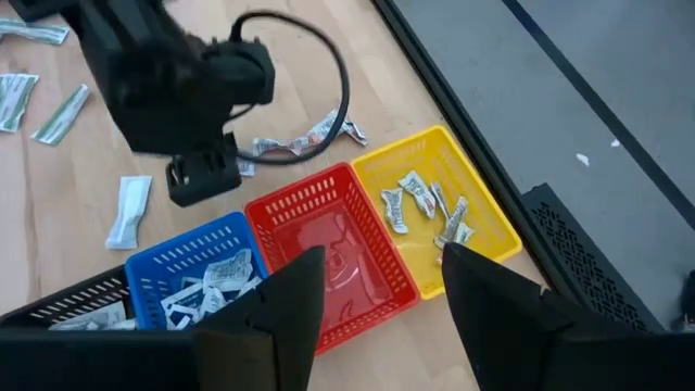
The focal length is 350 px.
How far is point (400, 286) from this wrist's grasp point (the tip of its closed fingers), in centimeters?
23.6

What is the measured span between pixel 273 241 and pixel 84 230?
0.687ft

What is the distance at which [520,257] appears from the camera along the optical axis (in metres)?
0.378

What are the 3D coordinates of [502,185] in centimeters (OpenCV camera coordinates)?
(17.3, -1.4, 39.5)

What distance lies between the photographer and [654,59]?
5.303 feet

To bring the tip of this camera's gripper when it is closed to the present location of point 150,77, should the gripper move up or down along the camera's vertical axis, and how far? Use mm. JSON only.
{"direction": "up", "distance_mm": 79}

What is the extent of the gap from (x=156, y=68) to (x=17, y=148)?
1.270 ft

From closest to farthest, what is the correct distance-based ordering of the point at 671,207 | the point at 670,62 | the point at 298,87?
the point at 298,87 → the point at 671,207 → the point at 670,62

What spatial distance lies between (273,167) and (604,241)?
1318mm

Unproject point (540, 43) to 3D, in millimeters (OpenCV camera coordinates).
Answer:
(898, -723, 1635)

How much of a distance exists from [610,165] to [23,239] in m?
1.720

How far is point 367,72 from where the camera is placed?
0.473m

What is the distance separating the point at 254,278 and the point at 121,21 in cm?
25.0

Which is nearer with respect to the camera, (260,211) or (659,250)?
(260,211)

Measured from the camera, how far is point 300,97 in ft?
1.492

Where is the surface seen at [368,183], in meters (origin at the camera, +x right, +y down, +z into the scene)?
(0.022, -0.017, 0.397)

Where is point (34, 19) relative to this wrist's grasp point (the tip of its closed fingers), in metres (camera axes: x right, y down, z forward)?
(-0.170, -0.109, 0.068)

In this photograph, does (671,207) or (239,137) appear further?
(671,207)

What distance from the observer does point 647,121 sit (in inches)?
57.84

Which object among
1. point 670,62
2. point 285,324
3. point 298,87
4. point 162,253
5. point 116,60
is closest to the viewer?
point 285,324

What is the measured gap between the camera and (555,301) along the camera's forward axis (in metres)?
0.067

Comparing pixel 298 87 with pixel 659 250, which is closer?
pixel 298 87

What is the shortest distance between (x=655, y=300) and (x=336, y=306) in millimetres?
1341

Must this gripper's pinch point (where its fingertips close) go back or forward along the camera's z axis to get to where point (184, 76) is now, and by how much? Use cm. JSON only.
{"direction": "forward", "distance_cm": 7.3}

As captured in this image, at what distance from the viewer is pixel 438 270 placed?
0.367 m

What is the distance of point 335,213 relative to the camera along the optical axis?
1.286 ft

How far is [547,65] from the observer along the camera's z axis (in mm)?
1581
